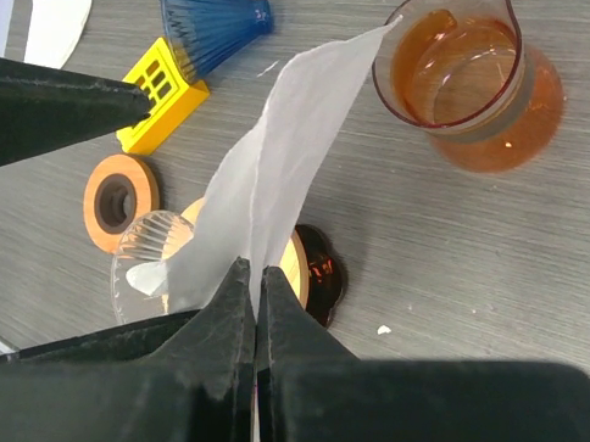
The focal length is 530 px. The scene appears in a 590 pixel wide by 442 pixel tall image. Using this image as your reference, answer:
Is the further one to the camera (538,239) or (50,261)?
(50,261)

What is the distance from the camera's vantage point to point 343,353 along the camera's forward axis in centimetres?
8.6

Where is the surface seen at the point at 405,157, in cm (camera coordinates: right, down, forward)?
(8.2, -4.7, 39.8)

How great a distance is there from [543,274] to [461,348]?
0.246 ft

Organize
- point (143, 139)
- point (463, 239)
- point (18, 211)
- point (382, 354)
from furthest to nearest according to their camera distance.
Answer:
point (18, 211) > point (143, 139) > point (382, 354) > point (463, 239)

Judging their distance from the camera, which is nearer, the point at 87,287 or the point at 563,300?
the point at 563,300

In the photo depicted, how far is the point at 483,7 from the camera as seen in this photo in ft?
0.896

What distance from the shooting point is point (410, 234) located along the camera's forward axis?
395 mm

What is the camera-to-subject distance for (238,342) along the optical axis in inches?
3.47

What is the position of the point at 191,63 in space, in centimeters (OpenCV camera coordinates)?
(-8.9, -13.5, 44.6)

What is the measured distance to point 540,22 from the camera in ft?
1.163

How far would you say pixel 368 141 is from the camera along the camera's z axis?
16.29 inches

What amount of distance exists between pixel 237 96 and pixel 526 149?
252 mm

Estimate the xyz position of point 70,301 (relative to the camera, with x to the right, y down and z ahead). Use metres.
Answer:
(-0.256, 0.092, 0.588)

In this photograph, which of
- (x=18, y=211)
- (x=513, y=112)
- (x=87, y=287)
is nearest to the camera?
(x=513, y=112)

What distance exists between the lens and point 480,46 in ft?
1.126

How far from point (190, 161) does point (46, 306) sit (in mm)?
272

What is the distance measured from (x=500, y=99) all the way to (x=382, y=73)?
0.206ft

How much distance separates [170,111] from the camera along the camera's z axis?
0.485 metres

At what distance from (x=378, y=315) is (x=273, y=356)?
334 mm

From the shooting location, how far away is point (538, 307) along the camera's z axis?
351mm

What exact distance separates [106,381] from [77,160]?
23.99 inches

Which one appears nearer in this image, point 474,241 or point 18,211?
point 474,241
